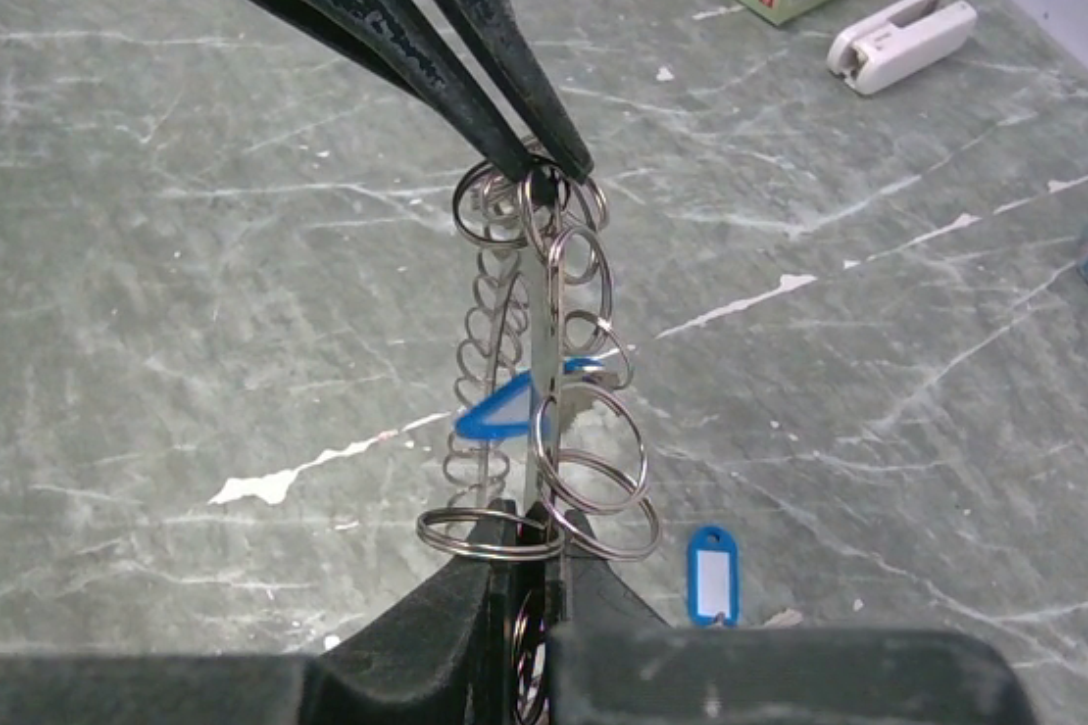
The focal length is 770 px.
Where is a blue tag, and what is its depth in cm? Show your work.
Location: (712, 549)
Opposite edges: (689, 576), (738, 576)
Span in pixels = 738 - 689 = 49 px
Actual span ≈ 2.2 cm
Distance from the camera = focal length · actual span / span in pixels = 770 · 2.2 / 49 = 34.6 cm
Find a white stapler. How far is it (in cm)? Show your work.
Location: (883, 49)
Opposite edges: (834, 74), (968, 5)
Span in pixels = √((968 - 834)² + (74 - 5)²) = 151 px
Actual span ≈ 10.1 cm
Distance from the camera = focal length · actual span / span in pixels = 770 · 10.1 / 151 = 51.5 cm
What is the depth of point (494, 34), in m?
0.120
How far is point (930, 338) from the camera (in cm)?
40.8
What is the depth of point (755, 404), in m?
0.383
